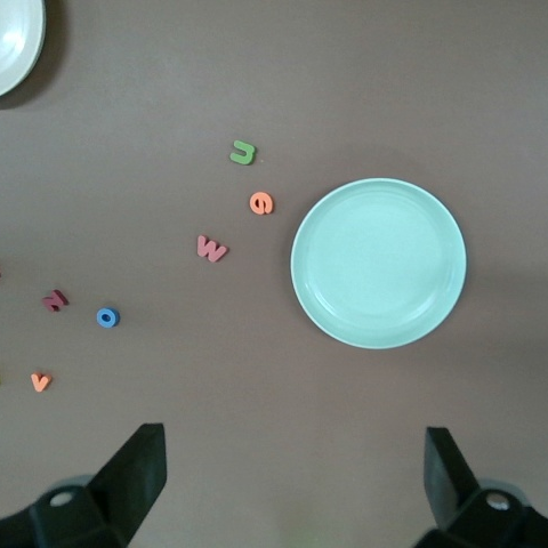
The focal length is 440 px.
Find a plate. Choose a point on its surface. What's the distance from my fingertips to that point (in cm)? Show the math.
Where the fingertips would meet: at (299, 436), depth ≈ 16.4 cm
Plate: at (379, 259), depth ≈ 52.1 cm
Ahead = object depth - fingertip depth = 52.1 - 16.4 = 35.7 cm
Right of the fingertips ≈ 7.1 cm
Down from the fingertips ≈ -7.9 cm
Straight-line distance = √(ahead² + right² + down²) = √(35.7² + 7.1² + (-7.9)²) = 37.2 cm
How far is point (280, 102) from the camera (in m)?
0.491
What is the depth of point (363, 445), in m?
0.584
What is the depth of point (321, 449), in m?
0.589
